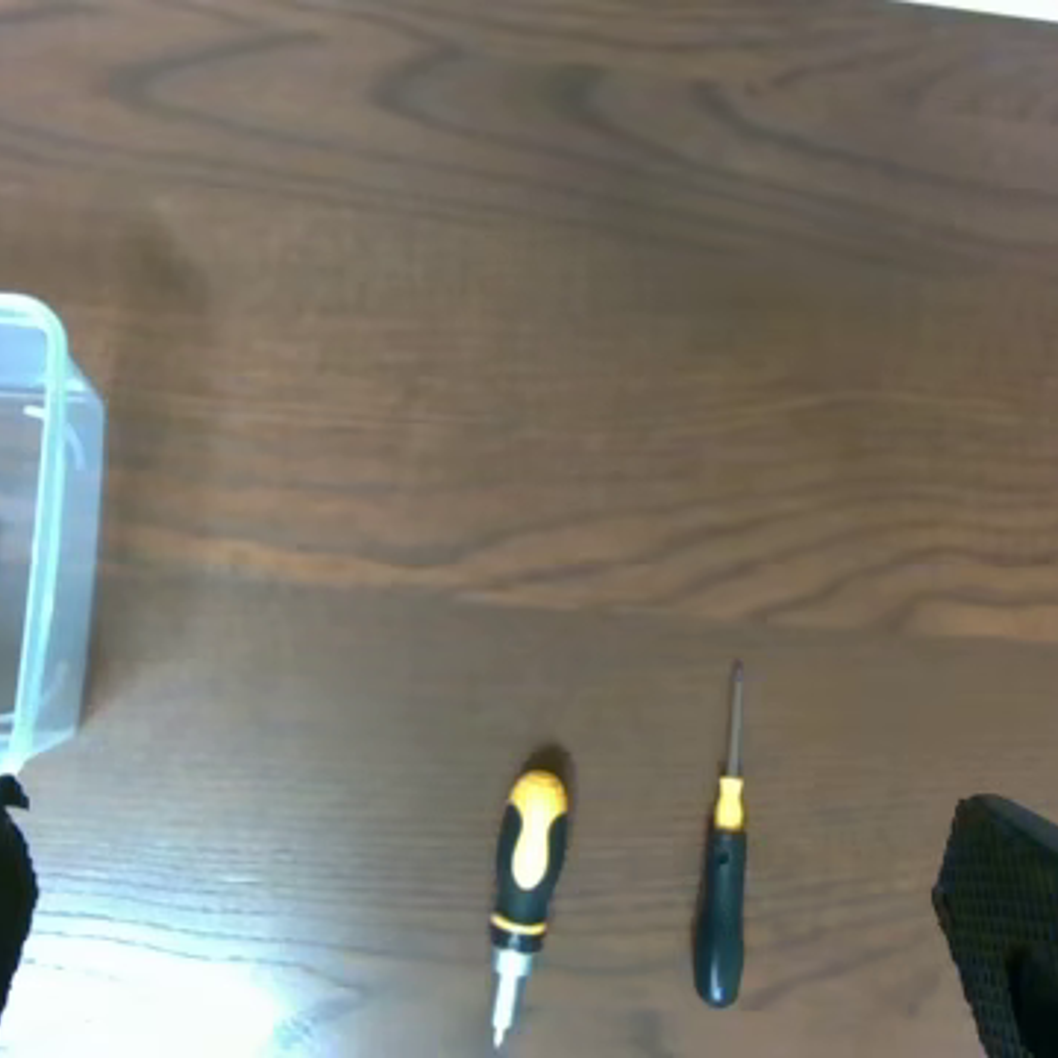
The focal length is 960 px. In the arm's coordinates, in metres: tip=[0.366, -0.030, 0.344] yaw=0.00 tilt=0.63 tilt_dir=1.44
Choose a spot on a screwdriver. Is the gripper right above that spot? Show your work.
Screwdriver: pixel (533, 833)
Where the gripper would land: (408, 744)
Gap right in the image ≈ 0.054 m
Gap up in the image ≈ -0.036 m
Image right, in the arm's axes = (cos(yaw), sin(yaw)) = (cos(0.00), sin(0.00)) = (1.000, 0.000)
Image up, in the arm's axes = (-sin(yaw), cos(yaw)) = (0.000, 1.000)
Move = gap right × image right + gap up × image up = 0.054 × (1.000, 0.000) + (-0.036) × (0.000, 1.000) = (0.054, -0.036) m
New position = tip + move = (0.366, -0.030) + (0.054, -0.036) = (0.420, -0.066) m
Length of the move = √(0.054² + (-0.036)²) = 0.065 m
Lined up (within 0.02 m)? 0.065 ≥ 0.02, so no
